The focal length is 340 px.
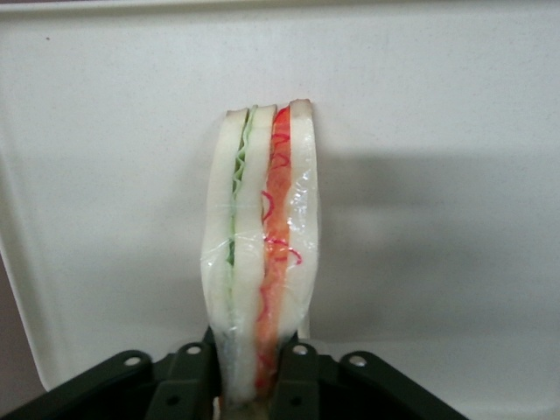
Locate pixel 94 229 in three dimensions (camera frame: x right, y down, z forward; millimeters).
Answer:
(-118, 10, 212)

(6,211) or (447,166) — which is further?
(6,211)

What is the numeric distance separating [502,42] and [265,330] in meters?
0.18

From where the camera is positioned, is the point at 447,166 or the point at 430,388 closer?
the point at 447,166

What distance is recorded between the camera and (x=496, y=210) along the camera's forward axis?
0.632ft

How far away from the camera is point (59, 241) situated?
8.53 inches

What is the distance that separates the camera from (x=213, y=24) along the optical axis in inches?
6.76

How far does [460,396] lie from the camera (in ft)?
0.77

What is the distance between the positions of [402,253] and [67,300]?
0.22m

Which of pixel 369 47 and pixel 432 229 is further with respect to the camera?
pixel 432 229

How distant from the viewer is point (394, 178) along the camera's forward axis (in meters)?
0.19

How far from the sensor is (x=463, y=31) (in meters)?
0.17

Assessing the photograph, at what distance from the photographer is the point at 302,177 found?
0.14m

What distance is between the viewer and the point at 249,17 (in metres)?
0.17

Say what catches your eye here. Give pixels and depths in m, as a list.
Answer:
- tray floor (437, 175): 0.188 m
- sandwich (261, 254): 0.126 m

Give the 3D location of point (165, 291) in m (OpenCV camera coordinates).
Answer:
(-0.077, 0.051, 0.223)

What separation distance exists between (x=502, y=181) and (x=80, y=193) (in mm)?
246

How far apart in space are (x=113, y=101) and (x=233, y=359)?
0.15m
